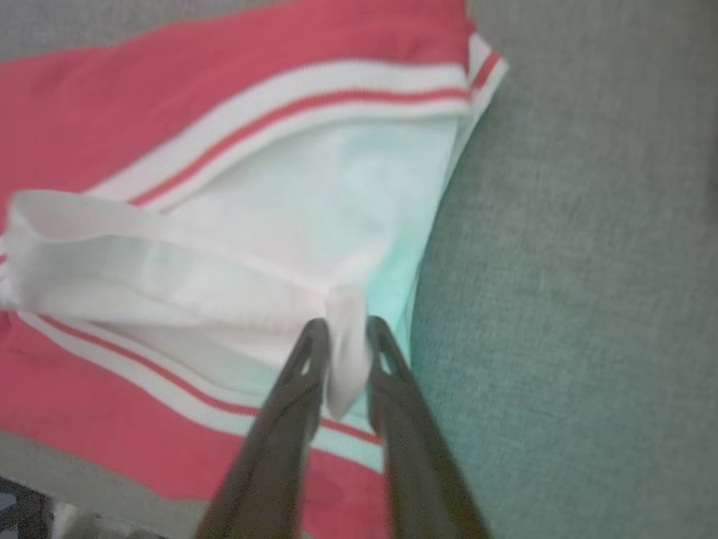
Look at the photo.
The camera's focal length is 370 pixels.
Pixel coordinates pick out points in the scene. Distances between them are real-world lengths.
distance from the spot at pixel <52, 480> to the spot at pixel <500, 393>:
21 centimeters
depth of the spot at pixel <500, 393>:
13 centimeters
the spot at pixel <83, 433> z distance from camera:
13 centimeters
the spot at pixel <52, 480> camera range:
16 centimeters
